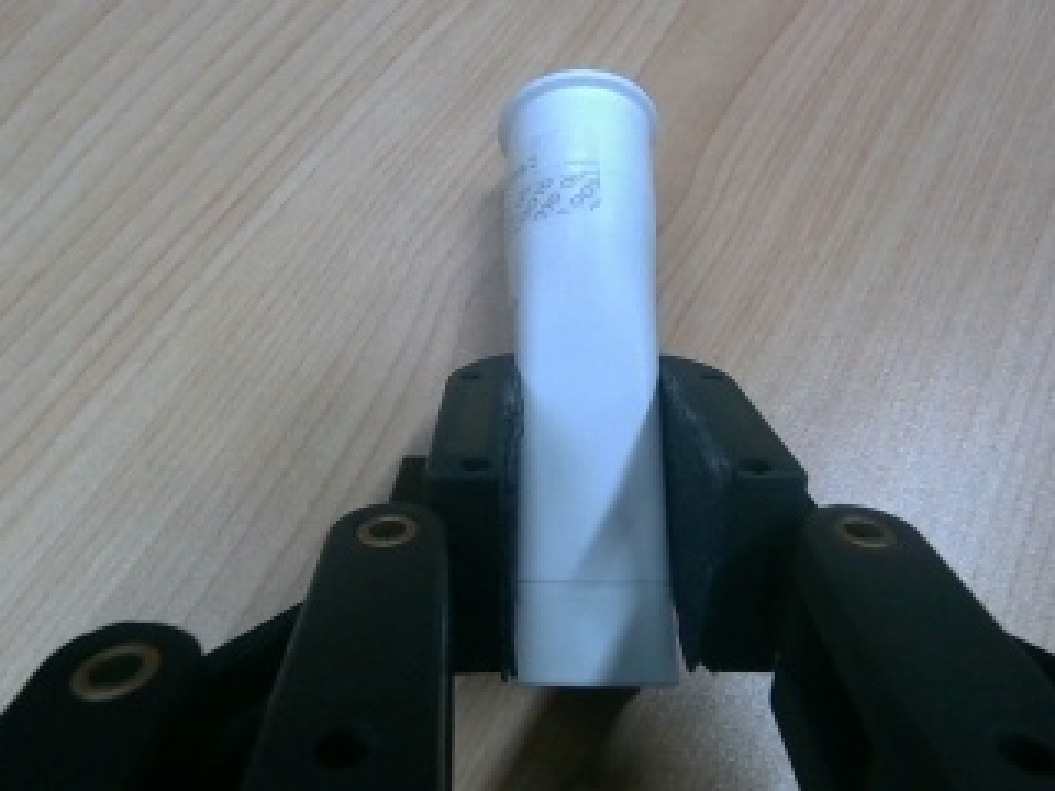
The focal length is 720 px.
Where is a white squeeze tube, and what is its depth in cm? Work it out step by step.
Pixel: (591, 627)
Endpoints: (581, 70), (597, 683)
Apparent size = sqrt((597 - 581)^2 + (683 - 70)^2) = 613 px
Physical size: about 7.6 cm
Distance from the camera = focal length * physical size / apparent size = 720 * 7.6 / 613 = 8.9 cm
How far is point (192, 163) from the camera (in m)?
0.137
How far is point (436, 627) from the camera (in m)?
0.061
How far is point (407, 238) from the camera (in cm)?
13.0
